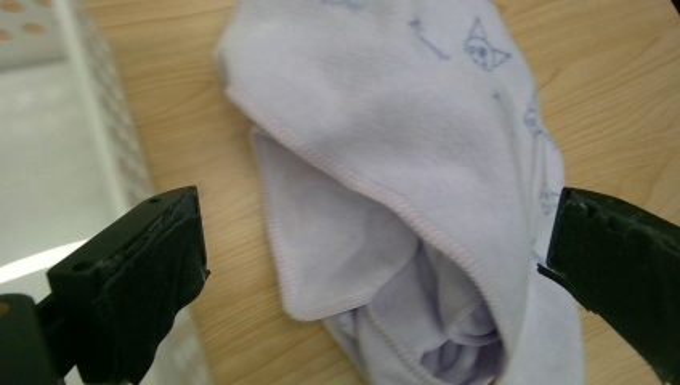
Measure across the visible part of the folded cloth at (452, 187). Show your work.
Real size ≈ 19.2 cm
Edges: (267, 208), (562, 175)
Apparent size = sqrt((562 - 267)^2 + (208 - 175)^2) = 297 px
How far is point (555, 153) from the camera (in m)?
0.23
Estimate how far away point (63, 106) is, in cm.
19.3
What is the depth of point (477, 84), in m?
0.17
